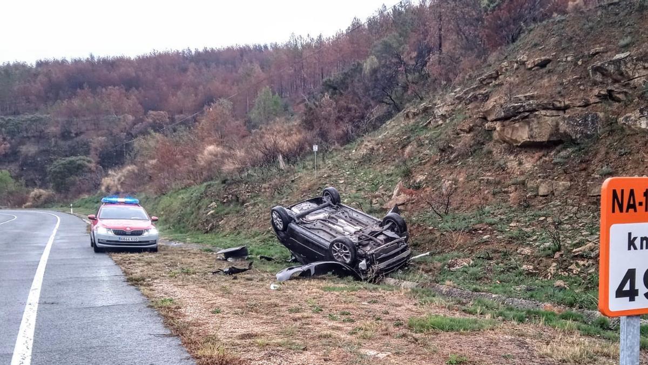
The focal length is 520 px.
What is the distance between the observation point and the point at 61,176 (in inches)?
2771

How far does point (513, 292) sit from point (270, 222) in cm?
1159

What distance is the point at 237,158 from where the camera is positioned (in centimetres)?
2981

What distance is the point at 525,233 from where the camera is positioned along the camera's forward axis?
11.2 m

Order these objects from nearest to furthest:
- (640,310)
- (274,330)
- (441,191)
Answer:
(640,310), (274,330), (441,191)

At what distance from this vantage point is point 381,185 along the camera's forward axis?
1808 cm

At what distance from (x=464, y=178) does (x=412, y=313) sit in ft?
28.6

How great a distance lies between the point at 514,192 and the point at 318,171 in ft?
33.1

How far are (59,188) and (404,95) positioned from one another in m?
59.9

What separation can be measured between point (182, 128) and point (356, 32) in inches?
905

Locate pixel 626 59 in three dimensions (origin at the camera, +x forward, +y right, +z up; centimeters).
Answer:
(1331, 775, 314)

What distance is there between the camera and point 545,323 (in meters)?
7.12

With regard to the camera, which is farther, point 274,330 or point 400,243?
point 400,243

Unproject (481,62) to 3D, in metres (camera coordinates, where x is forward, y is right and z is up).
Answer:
(20.33, 6.17, 4.66)

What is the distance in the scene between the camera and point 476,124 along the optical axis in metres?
16.7

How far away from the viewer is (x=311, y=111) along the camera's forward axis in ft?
98.1

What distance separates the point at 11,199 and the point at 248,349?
7803cm

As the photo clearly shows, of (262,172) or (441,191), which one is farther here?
(262,172)

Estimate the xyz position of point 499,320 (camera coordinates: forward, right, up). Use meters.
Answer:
(7.07, 2.39, -1.87)

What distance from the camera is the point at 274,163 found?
26.3 meters

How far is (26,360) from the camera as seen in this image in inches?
205

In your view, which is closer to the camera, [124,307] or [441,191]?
[124,307]

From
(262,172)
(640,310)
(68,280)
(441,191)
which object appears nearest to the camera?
(640,310)
